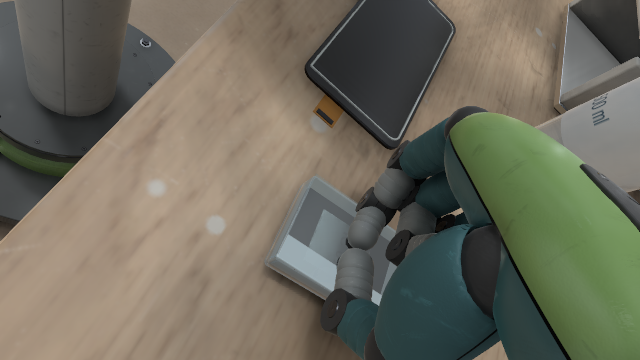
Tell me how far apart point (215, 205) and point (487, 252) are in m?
0.115

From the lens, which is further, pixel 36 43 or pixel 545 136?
pixel 36 43

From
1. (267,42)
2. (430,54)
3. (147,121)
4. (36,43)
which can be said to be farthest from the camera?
(36,43)

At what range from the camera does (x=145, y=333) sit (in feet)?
0.468

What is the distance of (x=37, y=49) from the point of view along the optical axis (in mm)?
614

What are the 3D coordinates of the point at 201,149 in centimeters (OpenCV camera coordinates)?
(-5.2, -1.3, 17.7)

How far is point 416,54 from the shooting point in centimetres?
27.5

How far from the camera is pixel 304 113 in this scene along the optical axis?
0.698 feet

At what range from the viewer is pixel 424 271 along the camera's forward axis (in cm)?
9.9

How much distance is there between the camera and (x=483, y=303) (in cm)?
9.1

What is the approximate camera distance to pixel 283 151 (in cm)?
19.8

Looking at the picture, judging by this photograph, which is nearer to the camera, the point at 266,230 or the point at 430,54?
the point at 266,230

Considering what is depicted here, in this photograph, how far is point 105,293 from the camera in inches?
5.54

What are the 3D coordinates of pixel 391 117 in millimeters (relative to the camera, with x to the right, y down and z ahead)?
(43, -37, 241)

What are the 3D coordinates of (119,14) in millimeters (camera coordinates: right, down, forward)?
(-291, -241, 585)

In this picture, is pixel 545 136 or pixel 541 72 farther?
pixel 541 72

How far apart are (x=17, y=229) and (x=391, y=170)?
0.142 m

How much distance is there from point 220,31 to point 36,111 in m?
0.728

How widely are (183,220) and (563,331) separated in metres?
0.135

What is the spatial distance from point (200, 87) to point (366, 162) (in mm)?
95

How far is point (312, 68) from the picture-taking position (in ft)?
0.727

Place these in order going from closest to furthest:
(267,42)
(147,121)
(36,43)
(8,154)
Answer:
(147,121) → (267,42) → (36,43) → (8,154)
